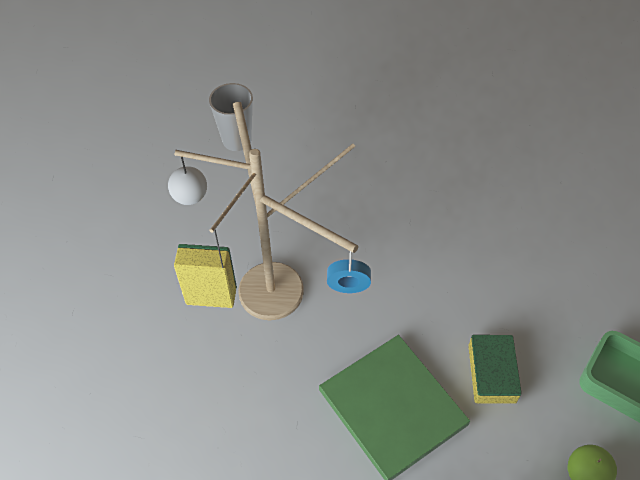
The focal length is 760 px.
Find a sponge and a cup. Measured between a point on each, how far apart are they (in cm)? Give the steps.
Sponge: pixel (494, 369), depth ~ 123.2 cm
Cup: pixel (229, 121), depth ~ 121.0 cm
Difference across the image ~ 58.5 cm
Depth difference = 123.2 - 121.0 = 2.2 cm
Distance = sqrt(difference across the image**2 + depth difference**2) = sqrt(58.5**2 + 2.2**2) = 58.5 cm
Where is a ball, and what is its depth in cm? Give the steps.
Position in the image: (187, 185)
Edge pixels: (168, 185), (206, 185)
Apparent span = 206 - 168 = 38 px
True span ~ 5.4 cm
Depth = focal length * true span / apparent span = 760 * 5.4 / 38 = 108.0 cm
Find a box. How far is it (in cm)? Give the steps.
Position in the image: (393, 407)
Edge pixels: (360, 359), (428, 452)
Apparent span = sqrt((428 - 360)**2 + (452 - 359)**2) = 115 px
True span ~ 18.6 cm
Depth = focal length * true span / apparent span = 760 * 18.6 / 115 = 122.9 cm
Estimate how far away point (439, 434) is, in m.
1.189
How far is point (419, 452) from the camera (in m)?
1.174
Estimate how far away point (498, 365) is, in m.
1.236
